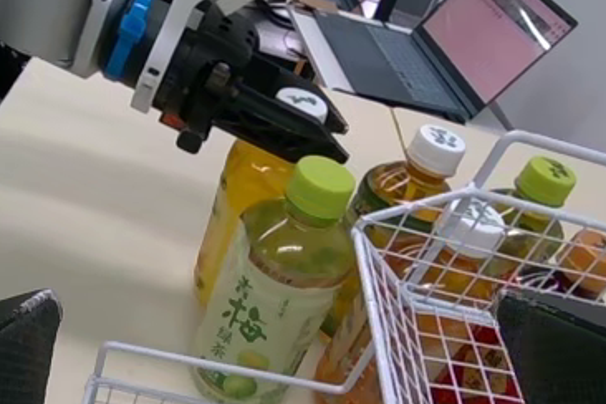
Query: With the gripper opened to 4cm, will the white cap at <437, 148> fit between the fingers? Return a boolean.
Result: True
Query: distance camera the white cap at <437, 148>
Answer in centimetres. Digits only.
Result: 35.3
